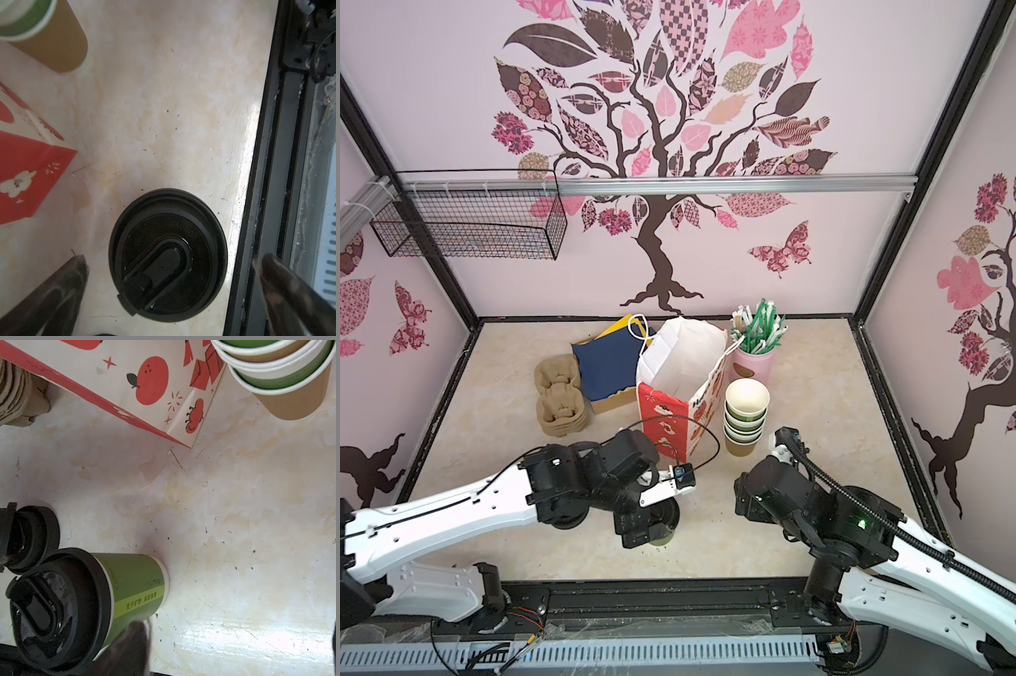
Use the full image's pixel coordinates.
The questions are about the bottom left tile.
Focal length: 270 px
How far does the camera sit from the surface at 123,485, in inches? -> 15 in.
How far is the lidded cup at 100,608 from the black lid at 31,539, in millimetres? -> They're about 224 mm apart.
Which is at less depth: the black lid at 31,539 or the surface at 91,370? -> The surface at 91,370 is nearer.
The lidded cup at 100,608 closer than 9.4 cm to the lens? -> Nope
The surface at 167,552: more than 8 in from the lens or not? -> Yep
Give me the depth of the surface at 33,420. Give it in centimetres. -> Looks like 49 cm.
